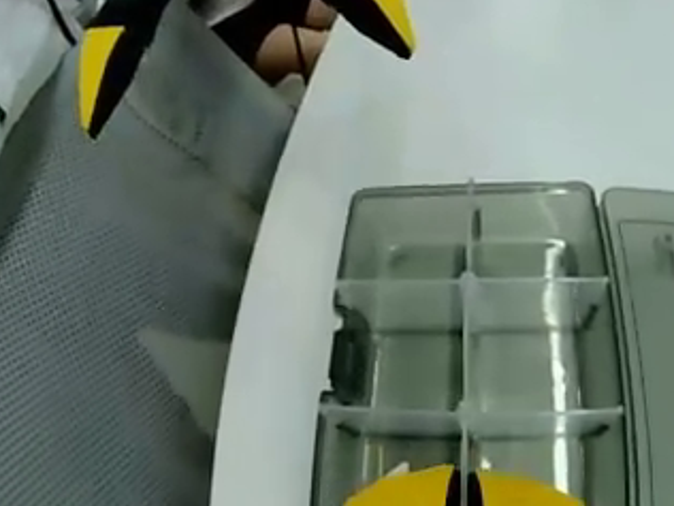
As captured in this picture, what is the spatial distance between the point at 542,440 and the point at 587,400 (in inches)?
1.11

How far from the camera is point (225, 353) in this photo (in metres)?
0.27

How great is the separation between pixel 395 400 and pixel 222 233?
6.53 inches

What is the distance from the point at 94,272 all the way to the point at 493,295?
0.705 ft

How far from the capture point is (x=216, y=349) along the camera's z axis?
271 millimetres

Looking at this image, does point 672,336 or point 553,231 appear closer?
point 672,336

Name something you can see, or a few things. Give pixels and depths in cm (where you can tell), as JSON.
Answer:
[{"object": "open plastic box", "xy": [329, 430], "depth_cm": 17.0}, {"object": "mesh chair", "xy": [60, 389]}]

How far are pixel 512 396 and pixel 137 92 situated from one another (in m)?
0.29

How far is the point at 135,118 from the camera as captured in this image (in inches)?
10.46

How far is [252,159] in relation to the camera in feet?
1.08

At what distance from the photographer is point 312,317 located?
24.9cm

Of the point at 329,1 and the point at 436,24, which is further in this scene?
the point at 436,24

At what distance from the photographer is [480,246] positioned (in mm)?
233

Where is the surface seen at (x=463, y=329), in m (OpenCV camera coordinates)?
(0.059, 0.037, 0.205)

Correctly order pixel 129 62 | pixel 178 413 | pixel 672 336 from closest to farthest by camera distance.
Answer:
pixel 672 336 → pixel 129 62 → pixel 178 413

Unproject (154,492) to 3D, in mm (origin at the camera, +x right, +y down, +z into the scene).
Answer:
(-108, 124, 207)

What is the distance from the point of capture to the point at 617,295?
0.519ft

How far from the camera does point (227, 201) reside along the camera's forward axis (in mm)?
313
